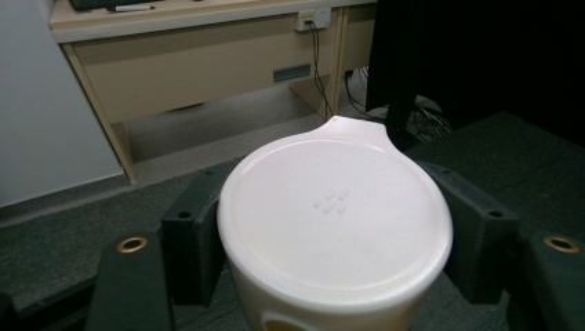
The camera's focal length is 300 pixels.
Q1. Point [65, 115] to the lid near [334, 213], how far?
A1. Around 1518 millimeters.

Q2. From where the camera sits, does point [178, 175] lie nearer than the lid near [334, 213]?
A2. No.

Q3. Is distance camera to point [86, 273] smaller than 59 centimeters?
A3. No.

